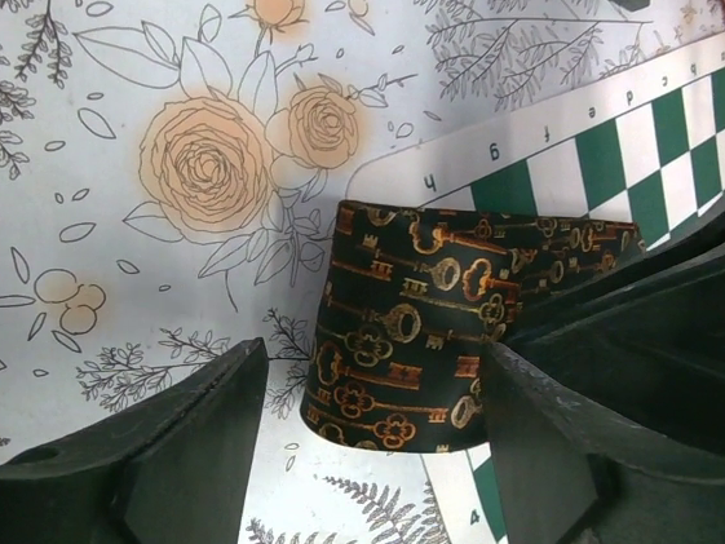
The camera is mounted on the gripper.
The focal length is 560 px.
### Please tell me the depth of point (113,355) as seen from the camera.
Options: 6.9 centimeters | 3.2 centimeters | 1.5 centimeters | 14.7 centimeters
14.7 centimeters

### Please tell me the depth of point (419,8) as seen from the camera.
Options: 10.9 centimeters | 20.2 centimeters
20.2 centimeters

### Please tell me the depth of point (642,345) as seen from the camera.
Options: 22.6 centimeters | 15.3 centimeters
15.3 centimeters

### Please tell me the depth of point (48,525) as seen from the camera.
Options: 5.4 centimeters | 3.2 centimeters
5.4 centimeters

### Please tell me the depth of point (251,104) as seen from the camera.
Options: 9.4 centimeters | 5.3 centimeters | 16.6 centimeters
16.6 centimeters

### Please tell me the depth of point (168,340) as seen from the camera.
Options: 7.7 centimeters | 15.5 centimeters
15.5 centimeters

